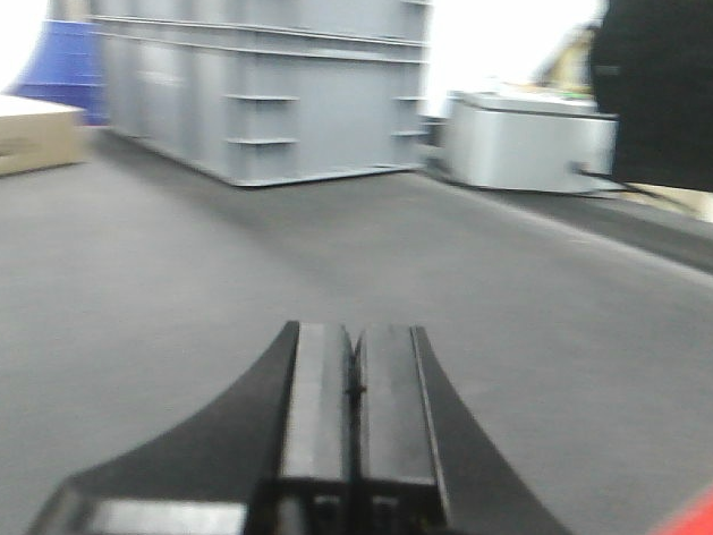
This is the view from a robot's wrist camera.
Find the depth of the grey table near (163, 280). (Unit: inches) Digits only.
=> 20.2
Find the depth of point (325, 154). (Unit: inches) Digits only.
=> 35.8
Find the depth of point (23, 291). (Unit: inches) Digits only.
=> 18.1
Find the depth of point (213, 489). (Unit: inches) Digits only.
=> 2.4
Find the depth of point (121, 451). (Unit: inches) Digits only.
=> 11.8
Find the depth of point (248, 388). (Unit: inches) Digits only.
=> 3.6
